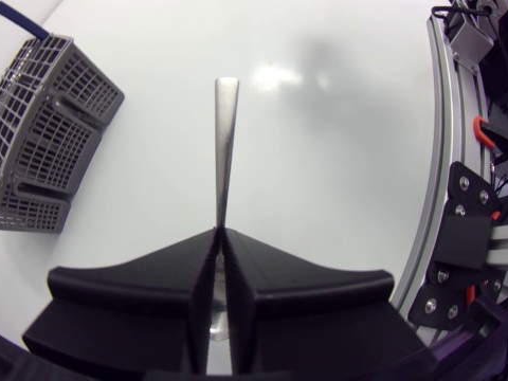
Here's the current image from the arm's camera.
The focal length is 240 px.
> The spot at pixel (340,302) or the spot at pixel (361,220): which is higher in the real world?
the spot at pixel (340,302)
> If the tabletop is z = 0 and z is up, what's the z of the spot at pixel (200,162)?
0.0 centimetres
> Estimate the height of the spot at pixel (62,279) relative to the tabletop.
19.5 centimetres
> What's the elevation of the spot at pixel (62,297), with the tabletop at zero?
19.4 centimetres
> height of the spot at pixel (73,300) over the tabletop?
19.3 centimetres
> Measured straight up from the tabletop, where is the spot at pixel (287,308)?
18.5 centimetres
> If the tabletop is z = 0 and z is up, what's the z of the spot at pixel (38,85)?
12.1 centimetres
